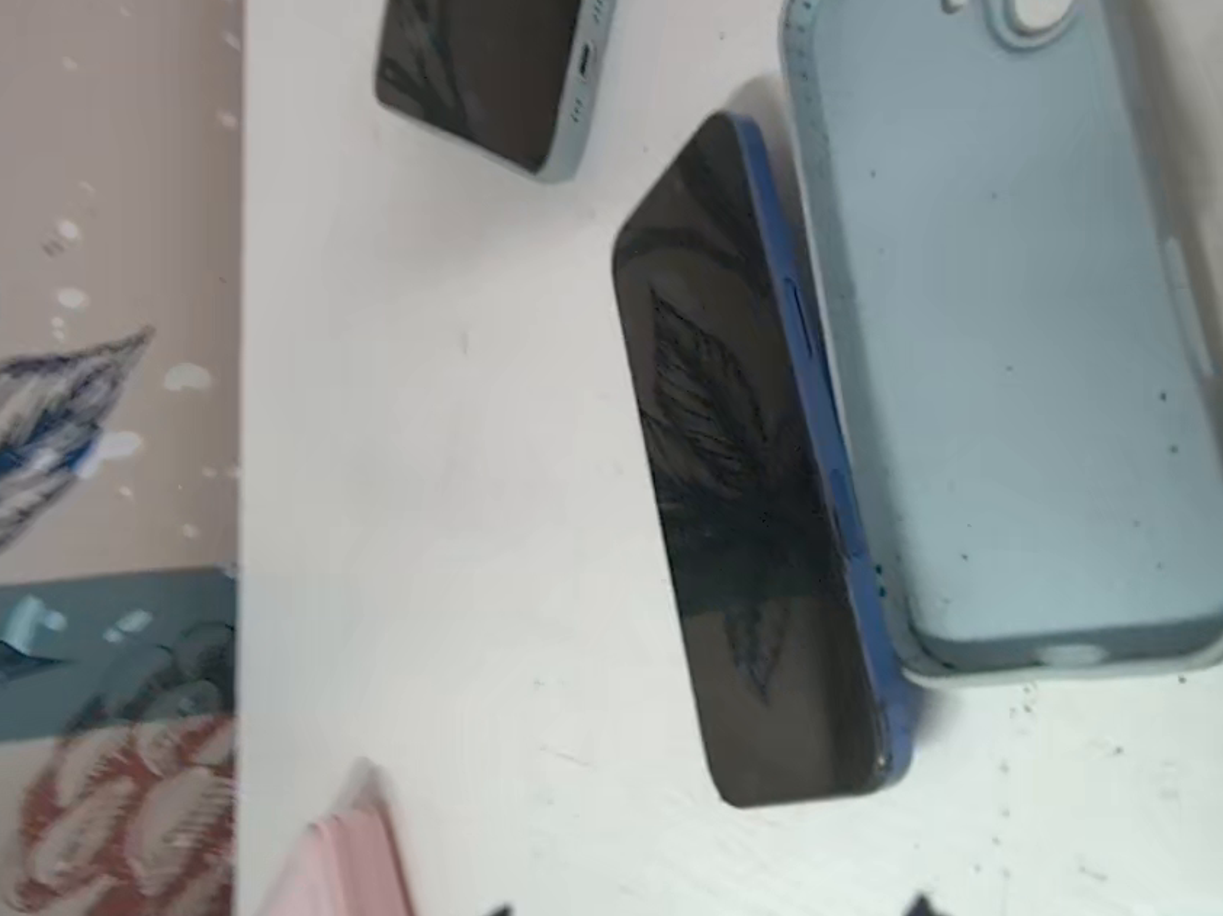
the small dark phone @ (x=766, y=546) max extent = 0.148 metres
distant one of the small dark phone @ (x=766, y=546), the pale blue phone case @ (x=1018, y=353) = The small dark phone
